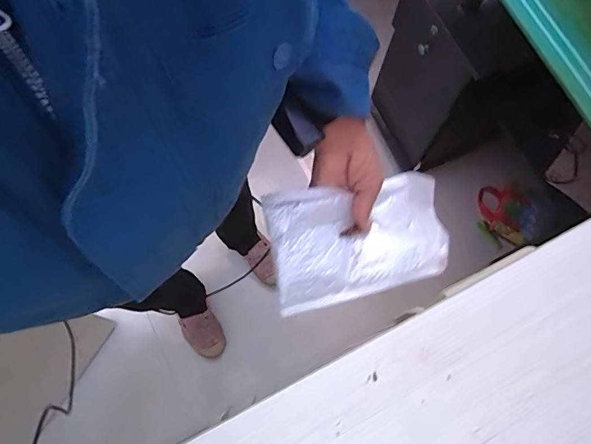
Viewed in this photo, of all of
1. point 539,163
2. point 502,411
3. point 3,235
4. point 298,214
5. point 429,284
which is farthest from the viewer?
point 429,284

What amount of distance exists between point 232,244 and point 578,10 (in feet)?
3.02

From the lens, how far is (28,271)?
0.22 m

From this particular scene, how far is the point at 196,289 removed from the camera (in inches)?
44.14

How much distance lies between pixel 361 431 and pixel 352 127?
0.872ft

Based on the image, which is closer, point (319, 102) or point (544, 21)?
point (319, 102)

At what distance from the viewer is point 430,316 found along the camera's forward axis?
0.37 meters

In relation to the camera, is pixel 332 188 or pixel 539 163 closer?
pixel 332 188

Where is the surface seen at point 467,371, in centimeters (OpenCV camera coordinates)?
(14.3, 12.5, 35.9)

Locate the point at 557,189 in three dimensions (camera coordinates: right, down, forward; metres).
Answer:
(0.658, -0.082, 1.071)

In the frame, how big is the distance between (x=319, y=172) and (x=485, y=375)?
0.794ft

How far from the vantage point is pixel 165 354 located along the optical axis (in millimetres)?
1208

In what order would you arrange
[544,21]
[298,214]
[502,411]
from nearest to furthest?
[502,411], [298,214], [544,21]

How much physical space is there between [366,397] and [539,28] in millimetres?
655

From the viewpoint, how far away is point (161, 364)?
46.95 inches

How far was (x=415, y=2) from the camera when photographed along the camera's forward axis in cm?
93.5

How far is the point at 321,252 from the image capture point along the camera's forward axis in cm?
46.1

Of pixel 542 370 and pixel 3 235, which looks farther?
pixel 542 370

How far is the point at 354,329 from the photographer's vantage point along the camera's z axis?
166.9cm

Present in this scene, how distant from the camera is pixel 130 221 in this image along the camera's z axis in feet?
0.80

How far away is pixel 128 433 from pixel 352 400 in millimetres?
923

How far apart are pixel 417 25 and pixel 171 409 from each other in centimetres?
110.0

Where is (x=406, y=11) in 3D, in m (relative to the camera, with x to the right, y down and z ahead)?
(0.249, -0.471, 0.972)
